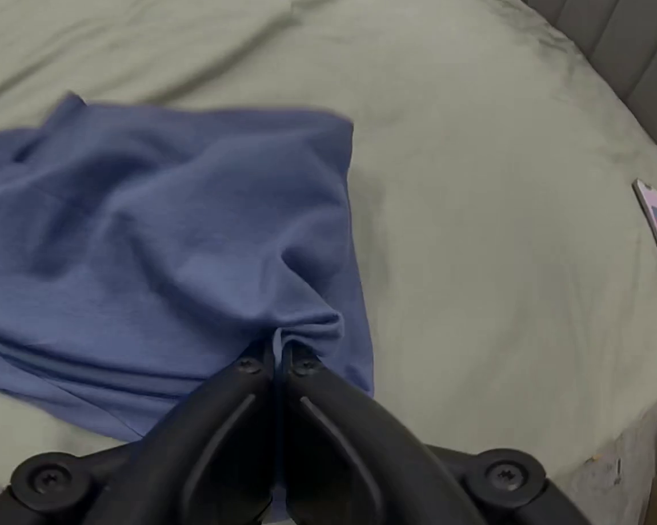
Tell me the distance between the point at (410, 344) and the point at (343, 437). (in centimetres)
8.4
Checking: how far is the point at (410, 344) from my camera right now, in centimetres?
14.9
Say which is more distant from the camera: the point at (343, 437) or the point at (460, 164).
point at (460, 164)
Checking: how far is the point at (434, 27) from the point at (99, 21), in centimetres?
41.7
The point at (434, 27) is how far from the camera, in centimetres?
34.4
Compute the depth of the point at (80, 28) in camera coordinates. (in centimetres)
20.7
